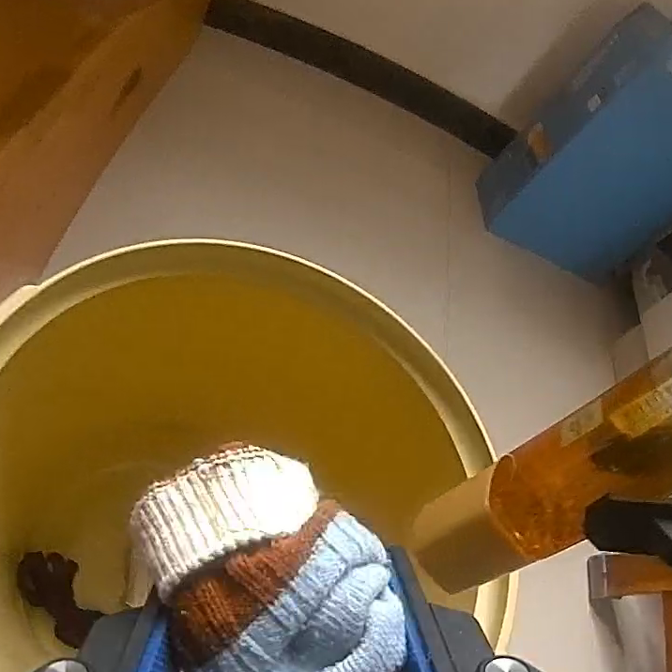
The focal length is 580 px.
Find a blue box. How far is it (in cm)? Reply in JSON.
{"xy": [649, 129], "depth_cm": 62.6}
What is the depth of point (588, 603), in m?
0.669
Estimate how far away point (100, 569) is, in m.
0.459
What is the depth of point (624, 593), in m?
0.626
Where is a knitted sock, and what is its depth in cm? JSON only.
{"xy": [274, 586], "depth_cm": 8.7}
